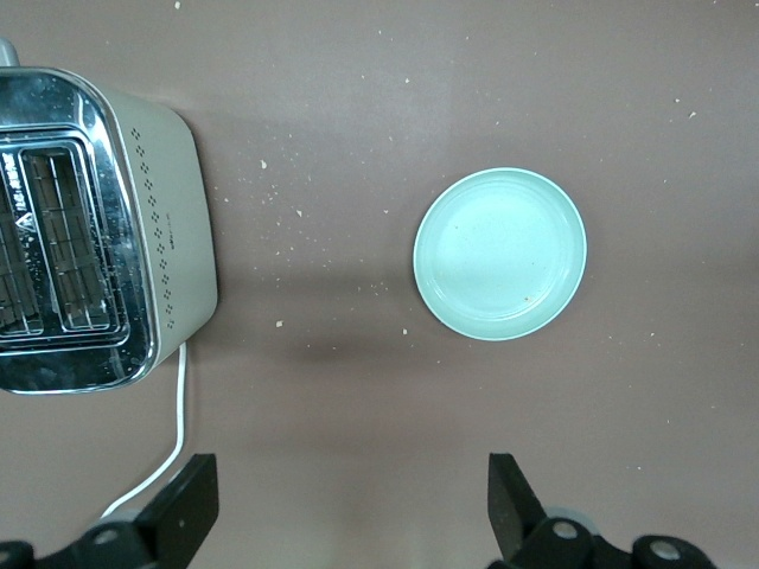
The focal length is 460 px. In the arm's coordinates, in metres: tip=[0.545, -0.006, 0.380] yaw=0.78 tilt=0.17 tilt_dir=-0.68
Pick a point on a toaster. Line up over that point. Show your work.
Toaster: pixel (109, 272)
Spot straight below the gripper: (367, 257)
Offset right in the picture ≈ -0.194 m
Offset up in the picture ≈ 0.030 m, after correcting for the viewing angle (in raw pixels, the point is below the landing spot)
Picture right, in the arm's axes = (cos(yaw), sin(yaw)) = (cos(0.78), sin(0.78)) = (0.711, 0.703)
Picture up, in the arm's axes = (-sin(yaw), cos(yaw)) = (-0.703, 0.711)
Move = offset right * picture right + offset up * picture up = -0.194 * (0.711, 0.703) + 0.030 * (-0.703, 0.711) = (-0.159, -0.115) m
New position = tip + move = (0.545, -0.006) + (-0.159, -0.115) = (0.386, -0.121) m
Distance to move = sqrt((-0.159)^2 + (-0.115)^2) = 0.196 m
Lined up before moving (within 0.02 m)? 0.196 >= 0.02, so no
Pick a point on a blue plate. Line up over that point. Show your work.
Blue plate: pixel (502, 243)
Spot straight below the gripper: (367, 257)
Offset right in the picture ≈ 0.158 m
Offset up in the picture ≈ 0.013 m
Picture right, in the arm's axes = (cos(yaw), sin(yaw)) = (cos(0.78), sin(0.78)) = (0.711, 0.703)
Picture up, in the arm's axes = (-sin(yaw), cos(yaw)) = (-0.703, 0.711)
Move = offset right * picture right + offset up * picture up = 0.158 * (0.711, 0.703) + 0.013 * (-0.703, 0.711) = (0.103, 0.120) m
New position = tip + move = (0.545, -0.006) + (0.103, 0.120) = (0.648, 0.114) m
Distance to move = sqrt(0.103^2 + 0.120^2) = 0.158 m
Lined up before moving (within 0.02 m)? 0.158 >= 0.02, so no
